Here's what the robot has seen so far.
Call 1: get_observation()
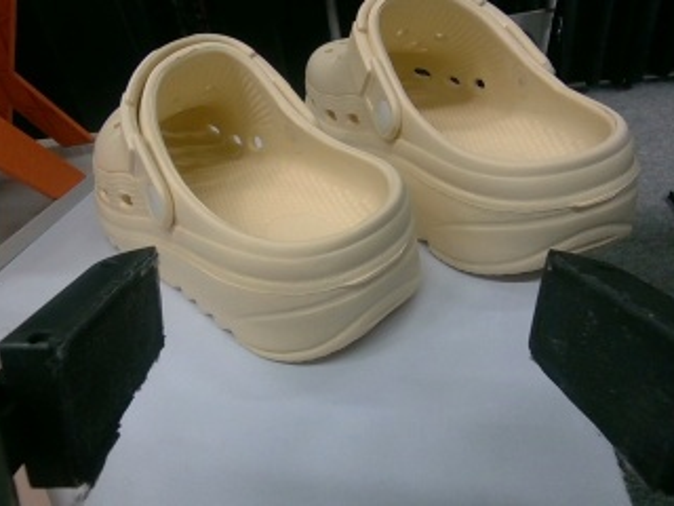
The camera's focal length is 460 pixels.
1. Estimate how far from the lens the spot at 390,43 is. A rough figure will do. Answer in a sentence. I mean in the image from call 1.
I'd say 282 millimeters.
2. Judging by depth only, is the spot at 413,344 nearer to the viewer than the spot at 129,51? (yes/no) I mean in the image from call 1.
yes
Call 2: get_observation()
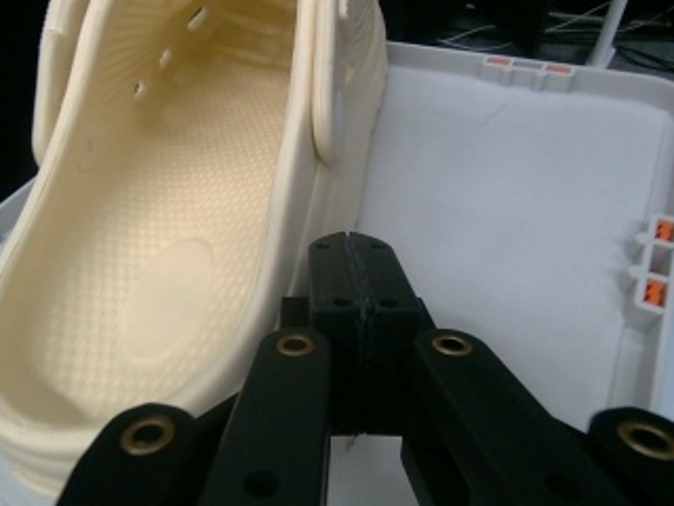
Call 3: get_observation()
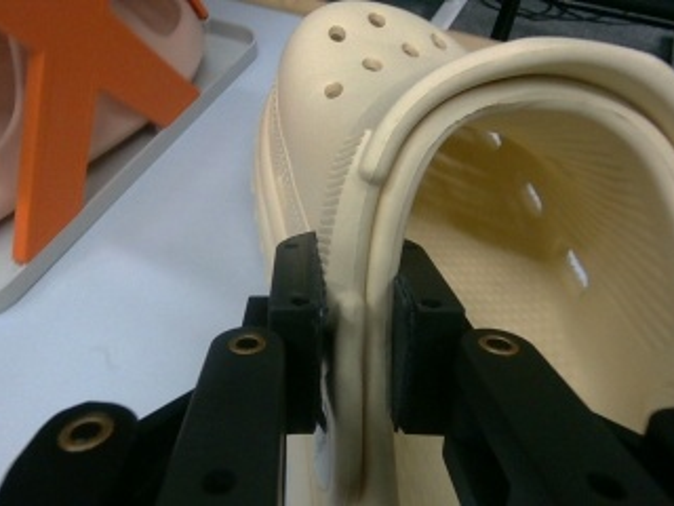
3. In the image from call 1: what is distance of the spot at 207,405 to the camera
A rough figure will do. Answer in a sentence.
The spot at 207,405 sits about 169 millimeters away.
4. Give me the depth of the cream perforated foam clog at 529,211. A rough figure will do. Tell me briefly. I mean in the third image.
Roughly 168 millimeters.
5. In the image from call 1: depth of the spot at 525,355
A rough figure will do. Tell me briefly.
Depth: 169 millimeters.
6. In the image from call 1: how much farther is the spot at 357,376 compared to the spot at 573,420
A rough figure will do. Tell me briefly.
Close to 23 millimeters.
